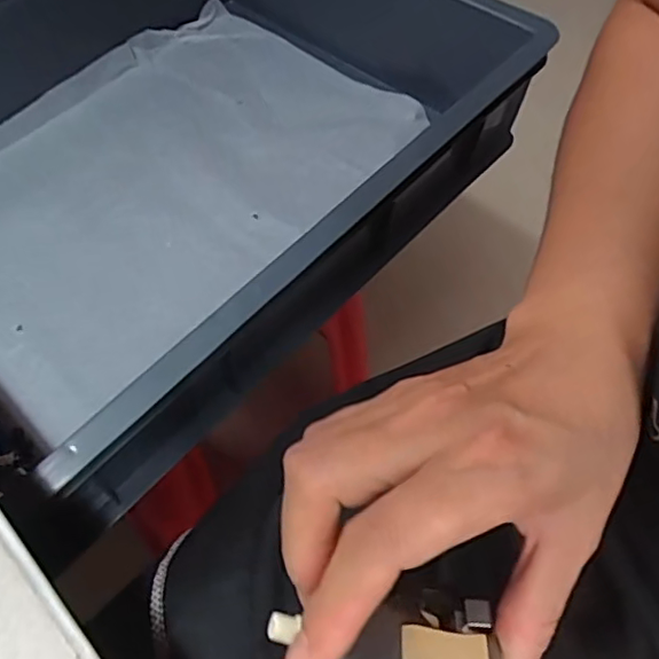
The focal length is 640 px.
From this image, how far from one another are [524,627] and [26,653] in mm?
148

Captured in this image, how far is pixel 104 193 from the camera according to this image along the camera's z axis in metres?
0.590

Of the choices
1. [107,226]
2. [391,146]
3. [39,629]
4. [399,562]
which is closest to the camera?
[399,562]

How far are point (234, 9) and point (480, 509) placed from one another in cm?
73.4

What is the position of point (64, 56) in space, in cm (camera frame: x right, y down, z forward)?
(-27.2, -28.0, 63.9)

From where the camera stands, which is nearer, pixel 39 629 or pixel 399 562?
pixel 399 562

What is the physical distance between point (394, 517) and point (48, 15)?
0.642m

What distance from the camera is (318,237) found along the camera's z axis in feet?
1.436

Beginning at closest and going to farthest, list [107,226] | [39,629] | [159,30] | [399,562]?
1. [399,562]
2. [39,629]
3. [107,226]
4. [159,30]

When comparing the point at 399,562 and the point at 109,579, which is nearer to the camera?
the point at 399,562

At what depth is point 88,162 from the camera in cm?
60.4

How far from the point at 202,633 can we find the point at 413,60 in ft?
2.004

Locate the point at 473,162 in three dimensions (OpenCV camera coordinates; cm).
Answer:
(13.0, -15.2, 59.9)

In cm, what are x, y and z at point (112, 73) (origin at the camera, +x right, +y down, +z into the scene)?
(-23.5, -27.6, 67.6)

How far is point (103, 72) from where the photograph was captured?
0.671 m

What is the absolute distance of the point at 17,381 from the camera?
0.493 meters

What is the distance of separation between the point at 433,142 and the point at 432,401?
34.4 cm

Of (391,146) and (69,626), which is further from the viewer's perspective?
(391,146)

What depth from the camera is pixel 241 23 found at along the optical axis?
0.745m

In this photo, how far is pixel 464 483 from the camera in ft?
0.539

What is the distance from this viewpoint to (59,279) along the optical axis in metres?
0.545

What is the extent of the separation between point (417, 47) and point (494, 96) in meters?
0.228

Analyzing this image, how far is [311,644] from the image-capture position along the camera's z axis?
15.9 cm
